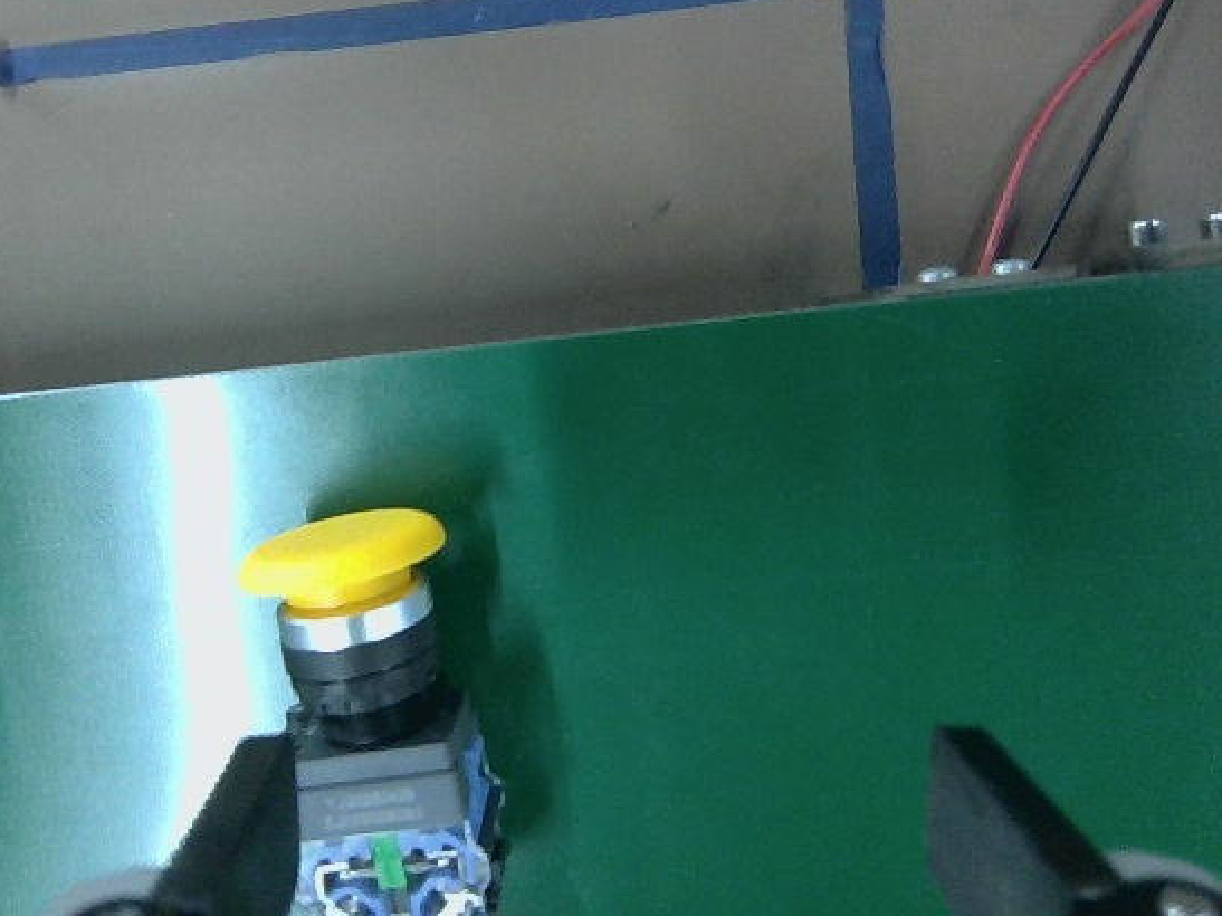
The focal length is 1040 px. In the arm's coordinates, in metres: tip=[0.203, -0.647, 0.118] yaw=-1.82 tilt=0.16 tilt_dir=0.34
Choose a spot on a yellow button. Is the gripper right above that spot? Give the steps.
Yellow button: pixel (349, 564)
Spot straight below the gripper: (612, 665)
Offset right in the image ≈ -0.048 m
Offset up in the image ≈ 0.025 m
Image right, in the arm's axes = (cos(yaw), sin(yaw)) = (cos(-1.82), sin(-1.82)) = (-0.247, -0.969)
Image up, in the arm's axes = (-sin(yaw), cos(yaw)) = (0.969, -0.247)
Move = offset right * image right + offset up * image up = -0.048 * (-0.247, -0.969) + 0.025 * (0.969, -0.247) = (0.036, 0.040) m
New position = tip + move = (0.203, -0.647) + (0.036, 0.040) = (0.239, -0.607) m
Length of the move = sqrt(0.036^2 + 0.040^2) = 0.054 m
Lined up (within 0.02 m)? 0.054 >= 0.02, so no
